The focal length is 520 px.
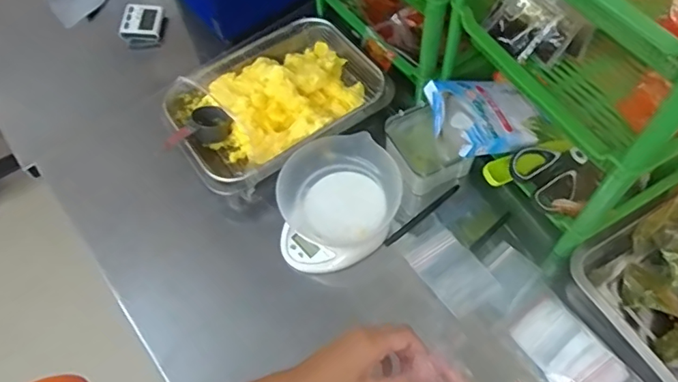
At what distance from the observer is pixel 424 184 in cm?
73.1

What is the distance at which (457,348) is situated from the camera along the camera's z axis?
0.605 meters

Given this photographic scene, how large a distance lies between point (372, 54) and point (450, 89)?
170 millimetres

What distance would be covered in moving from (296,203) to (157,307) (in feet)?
0.740

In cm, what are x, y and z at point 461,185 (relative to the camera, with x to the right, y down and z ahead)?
(17.9, -0.8, 75.8)

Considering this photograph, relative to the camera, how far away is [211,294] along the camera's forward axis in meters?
0.682

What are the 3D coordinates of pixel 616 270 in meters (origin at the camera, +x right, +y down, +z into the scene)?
(0.360, 0.103, 0.673)

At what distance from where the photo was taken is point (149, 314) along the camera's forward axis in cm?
67.1

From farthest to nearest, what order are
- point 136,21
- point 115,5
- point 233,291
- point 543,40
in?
point 115,5 → point 136,21 → point 233,291 → point 543,40

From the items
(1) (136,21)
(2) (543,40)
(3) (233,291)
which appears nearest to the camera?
(2) (543,40)

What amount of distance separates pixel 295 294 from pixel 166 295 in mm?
170

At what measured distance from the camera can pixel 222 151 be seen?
76.7 cm

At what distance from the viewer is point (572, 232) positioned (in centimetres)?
62.2

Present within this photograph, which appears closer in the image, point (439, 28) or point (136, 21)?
point (439, 28)

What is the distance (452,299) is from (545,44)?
0.324 m

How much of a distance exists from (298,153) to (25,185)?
1.343 meters

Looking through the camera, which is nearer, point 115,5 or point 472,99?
point 472,99

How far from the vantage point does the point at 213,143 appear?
2.496 feet

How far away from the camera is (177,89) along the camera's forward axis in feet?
2.567

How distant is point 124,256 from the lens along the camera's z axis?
2.333 feet

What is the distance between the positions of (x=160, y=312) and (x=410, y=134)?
41.4 centimetres

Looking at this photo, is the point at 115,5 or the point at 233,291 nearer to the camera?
the point at 233,291

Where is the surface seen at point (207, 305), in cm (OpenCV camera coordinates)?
(-17.1, 15.0, 67.7)
